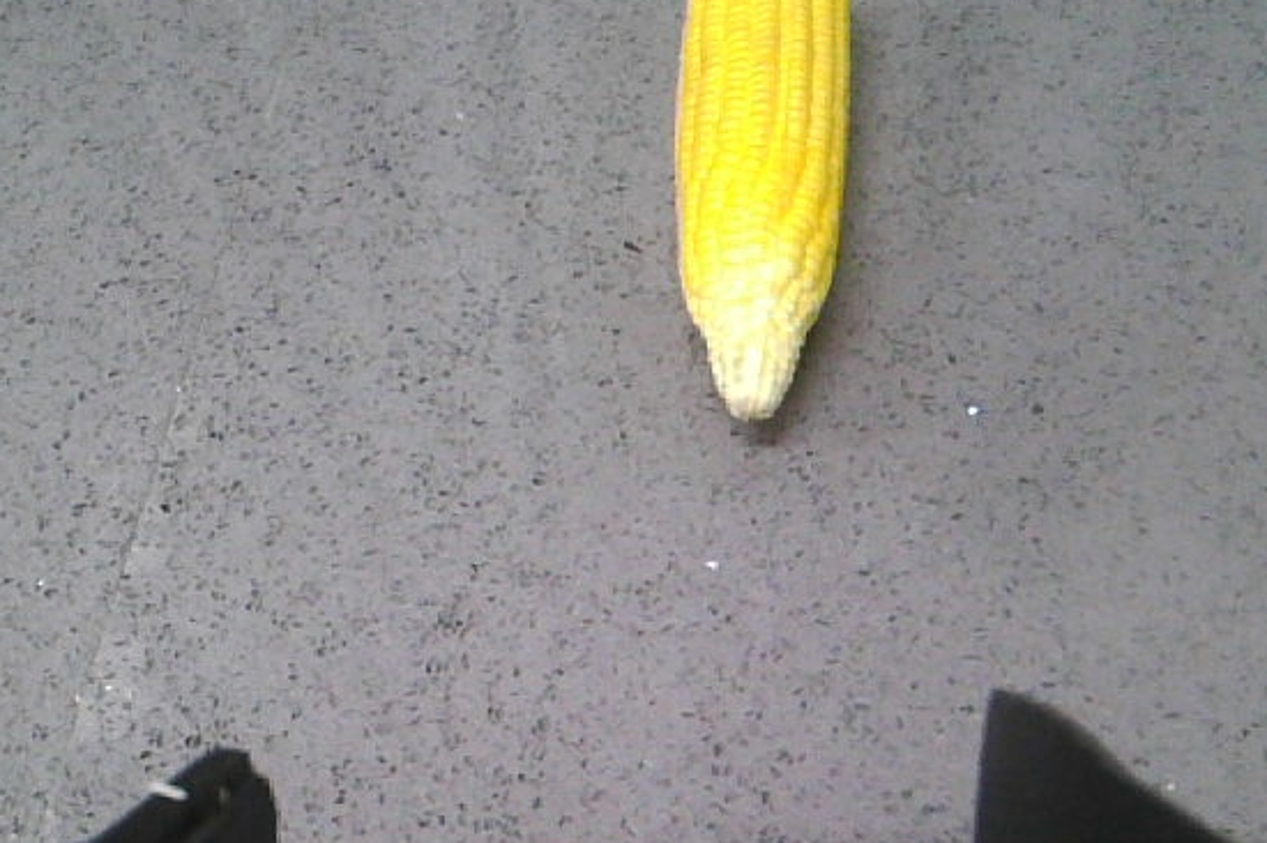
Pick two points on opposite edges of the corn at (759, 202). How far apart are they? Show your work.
Real size ≈ 4.4 cm
Endpoints: (678, 202), (839, 202)
Apparent size = 839 − 678 = 161 px
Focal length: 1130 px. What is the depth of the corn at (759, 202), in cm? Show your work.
Distance from the camera = focal length × real size ÷ apparent size = 1130 × 4.4 ÷ 161 = 30.9 cm
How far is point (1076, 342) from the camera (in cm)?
32.6
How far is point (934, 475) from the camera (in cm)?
30.2
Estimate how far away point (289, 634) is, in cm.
27.8
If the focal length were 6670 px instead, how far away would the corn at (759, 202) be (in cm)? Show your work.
Distance from the camera = focal length × real size ÷ apparent size = 6670 × 4.4 ÷ 161 = 182.3 cm
